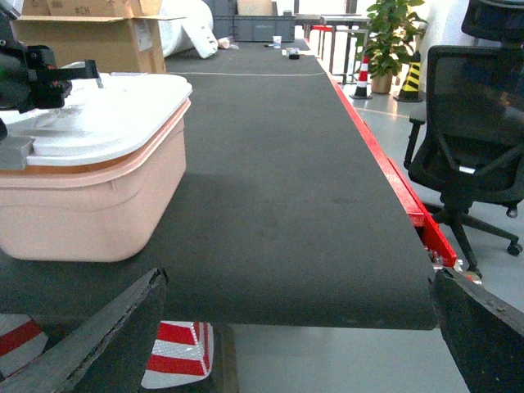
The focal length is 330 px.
Q1. Does the lid seen at (86, 135) lie left or right of the jaws?
A1. left

Q2. How far away from the viewer does the lid seen at (86, 135) sit?
A2. roughly 35.3 cm

